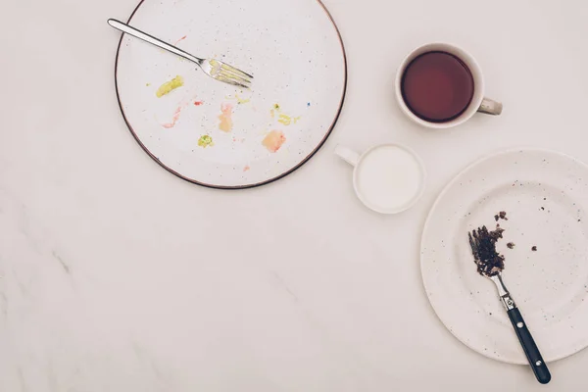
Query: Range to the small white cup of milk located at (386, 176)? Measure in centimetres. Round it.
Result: The depth is 82 centimetres.
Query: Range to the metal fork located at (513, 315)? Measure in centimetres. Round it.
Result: The depth is 81 centimetres.
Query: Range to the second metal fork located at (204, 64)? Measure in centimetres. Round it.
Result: The depth is 83 centimetres.
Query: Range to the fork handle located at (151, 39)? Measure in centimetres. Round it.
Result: The depth is 82 centimetres.
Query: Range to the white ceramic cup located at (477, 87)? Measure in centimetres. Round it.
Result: The depth is 80 centimetres.
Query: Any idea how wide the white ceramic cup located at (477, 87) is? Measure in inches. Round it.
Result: Maybe 4 inches.
